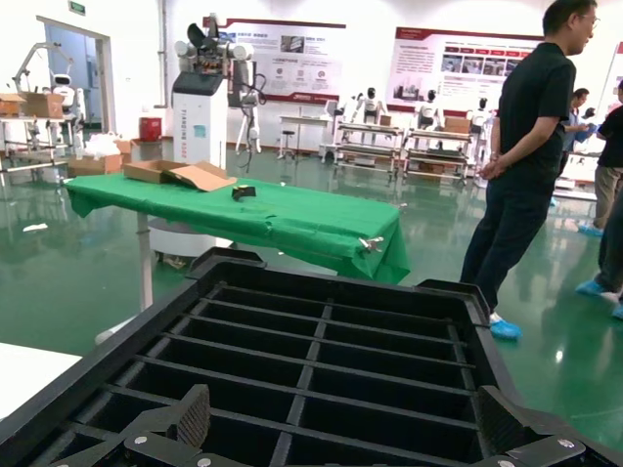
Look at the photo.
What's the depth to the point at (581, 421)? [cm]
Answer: around 150 cm
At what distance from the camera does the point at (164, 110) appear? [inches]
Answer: around 277 in
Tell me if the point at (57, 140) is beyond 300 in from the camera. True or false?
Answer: false
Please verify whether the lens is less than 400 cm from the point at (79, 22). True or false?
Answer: false
